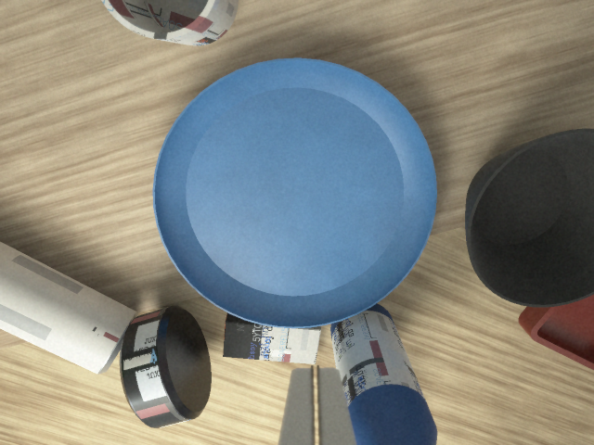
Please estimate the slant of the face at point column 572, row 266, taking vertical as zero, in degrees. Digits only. 21
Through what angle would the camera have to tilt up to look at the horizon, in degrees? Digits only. 69
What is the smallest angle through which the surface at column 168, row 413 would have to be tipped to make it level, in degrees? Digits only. 13
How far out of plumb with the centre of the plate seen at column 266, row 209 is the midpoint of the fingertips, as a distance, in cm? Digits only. 2
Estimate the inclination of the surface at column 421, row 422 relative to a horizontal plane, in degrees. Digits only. 66
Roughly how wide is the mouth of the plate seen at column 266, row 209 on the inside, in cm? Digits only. 20
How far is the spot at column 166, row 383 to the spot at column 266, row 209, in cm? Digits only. 14
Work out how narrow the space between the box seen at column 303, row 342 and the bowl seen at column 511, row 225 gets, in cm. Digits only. 13
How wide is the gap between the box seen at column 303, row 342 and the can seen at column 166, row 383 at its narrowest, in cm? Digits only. 1
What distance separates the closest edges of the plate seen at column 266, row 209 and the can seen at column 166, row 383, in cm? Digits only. 2
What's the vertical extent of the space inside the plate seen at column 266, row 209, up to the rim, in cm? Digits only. 2
